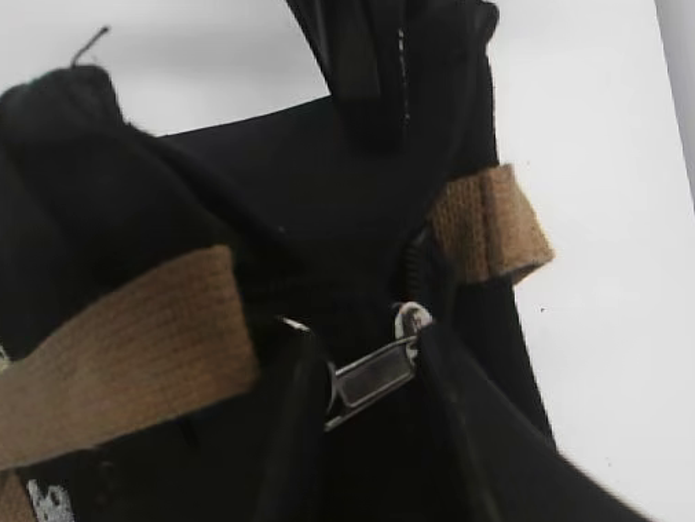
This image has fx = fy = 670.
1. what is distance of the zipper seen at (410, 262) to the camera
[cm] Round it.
About 15 centimetres.
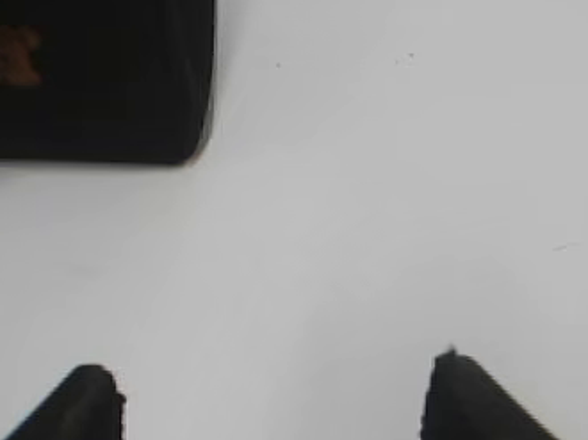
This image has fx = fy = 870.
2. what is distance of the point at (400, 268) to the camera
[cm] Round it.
About 38 centimetres.
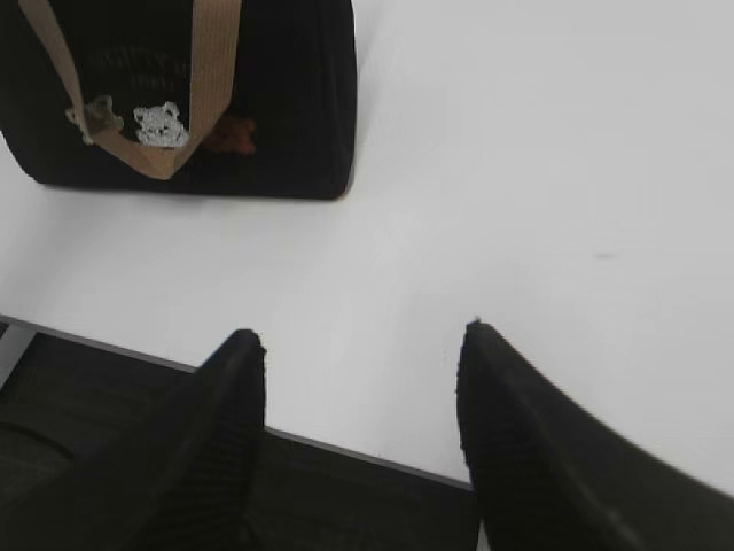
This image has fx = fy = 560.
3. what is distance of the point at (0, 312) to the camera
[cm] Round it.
About 39 centimetres.
